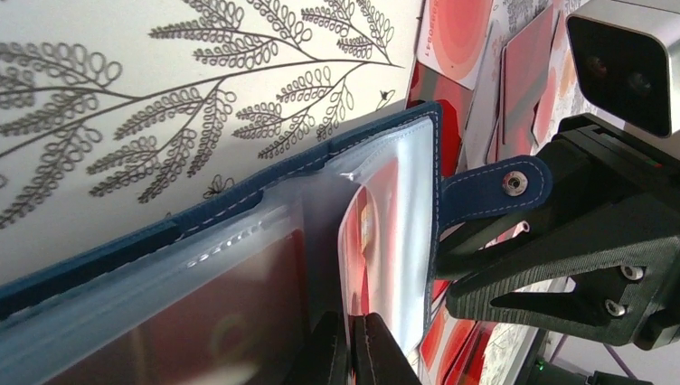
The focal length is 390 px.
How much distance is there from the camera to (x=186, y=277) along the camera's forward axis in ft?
0.226

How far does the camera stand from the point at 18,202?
51 mm

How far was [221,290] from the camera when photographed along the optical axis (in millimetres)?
75

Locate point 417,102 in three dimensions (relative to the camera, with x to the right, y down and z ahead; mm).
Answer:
(26, -30, 129)

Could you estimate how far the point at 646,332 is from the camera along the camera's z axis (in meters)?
0.151

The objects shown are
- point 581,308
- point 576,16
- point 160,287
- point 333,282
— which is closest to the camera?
point 160,287

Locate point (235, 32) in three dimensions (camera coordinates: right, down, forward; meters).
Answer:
(-0.019, -0.029, 0.071)

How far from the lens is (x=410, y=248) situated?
0.137 metres

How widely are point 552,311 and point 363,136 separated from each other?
0.365 feet

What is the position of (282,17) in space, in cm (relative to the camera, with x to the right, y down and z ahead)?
(-1.2, -3.5, 7.8)

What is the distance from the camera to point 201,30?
2.59 inches

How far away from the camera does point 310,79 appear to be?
0.089m

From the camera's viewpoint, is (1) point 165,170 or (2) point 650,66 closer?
(1) point 165,170

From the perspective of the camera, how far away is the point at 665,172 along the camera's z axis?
14.3cm

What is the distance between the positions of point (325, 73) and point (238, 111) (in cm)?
2.7

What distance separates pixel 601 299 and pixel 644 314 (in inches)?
0.59

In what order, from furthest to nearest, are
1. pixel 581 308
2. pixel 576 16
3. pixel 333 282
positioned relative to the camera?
pixel 581 308, pixel 576 16, pixel 333 282

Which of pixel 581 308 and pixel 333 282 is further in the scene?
pixel 581 308

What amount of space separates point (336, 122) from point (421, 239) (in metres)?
0.063

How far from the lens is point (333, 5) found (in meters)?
0.089

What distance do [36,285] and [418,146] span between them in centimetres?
10.1

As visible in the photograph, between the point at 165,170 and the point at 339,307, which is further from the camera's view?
the point at 339,307
